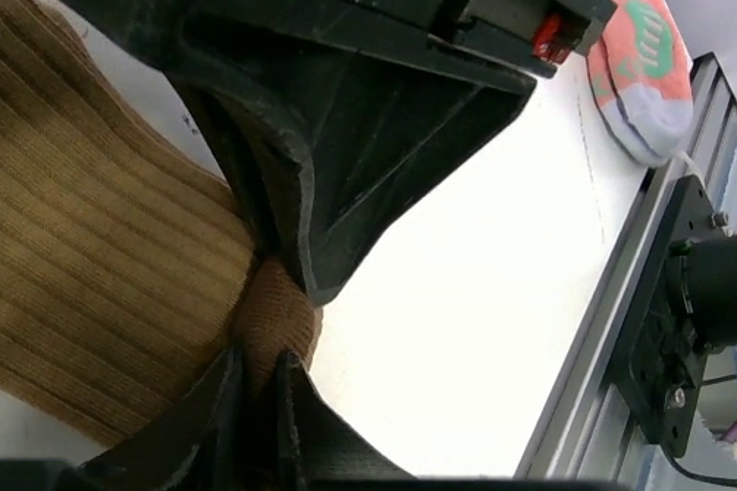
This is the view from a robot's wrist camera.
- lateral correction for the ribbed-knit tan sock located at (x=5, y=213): left
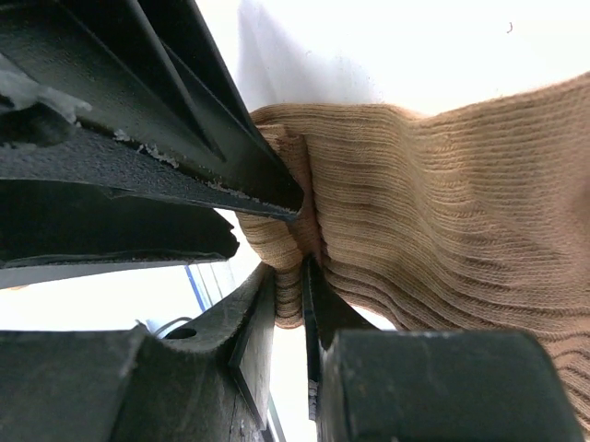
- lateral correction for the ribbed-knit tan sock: right
